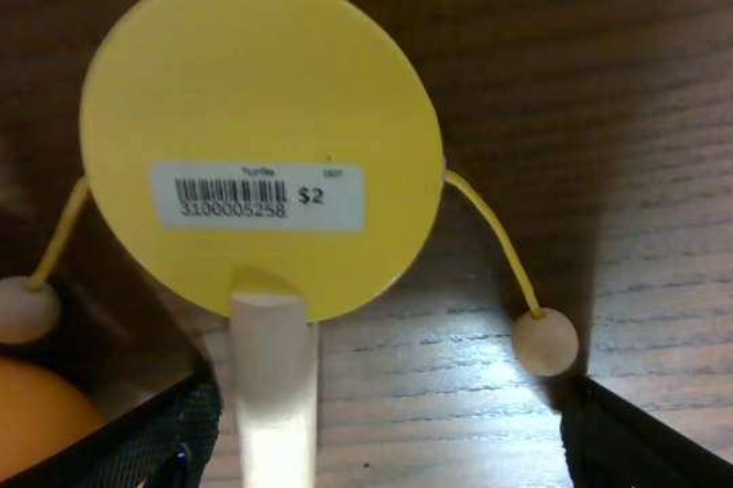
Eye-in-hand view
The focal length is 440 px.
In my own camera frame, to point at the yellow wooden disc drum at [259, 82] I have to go up.
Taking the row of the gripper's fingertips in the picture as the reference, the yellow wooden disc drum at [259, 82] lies above it.
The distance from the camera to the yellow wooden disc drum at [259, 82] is 5 centimeters.
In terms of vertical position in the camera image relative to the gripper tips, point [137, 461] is further down.
